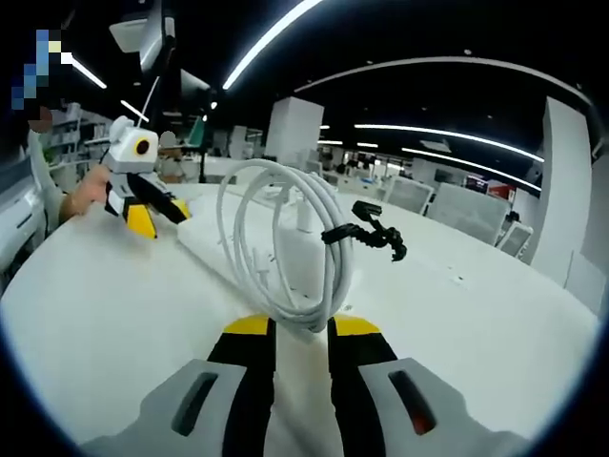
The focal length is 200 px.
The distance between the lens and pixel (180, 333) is 4.0in.
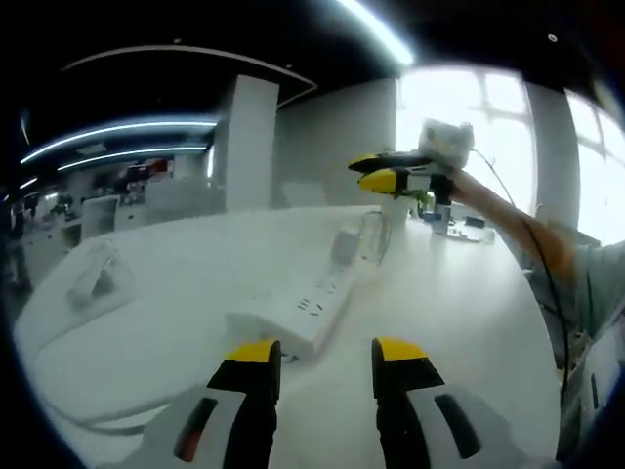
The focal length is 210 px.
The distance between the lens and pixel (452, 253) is 18.1in.
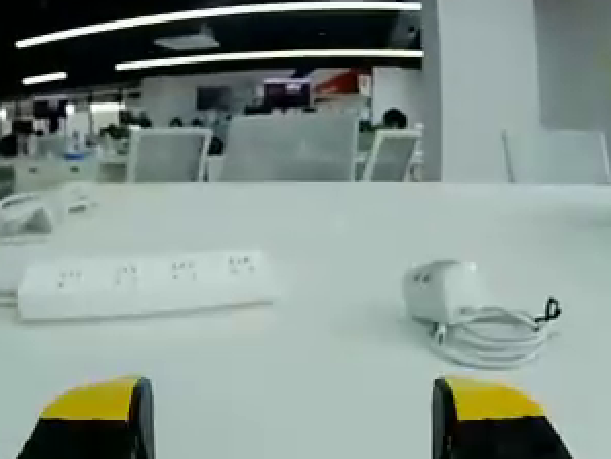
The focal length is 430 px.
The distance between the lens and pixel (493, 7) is 94.0in.
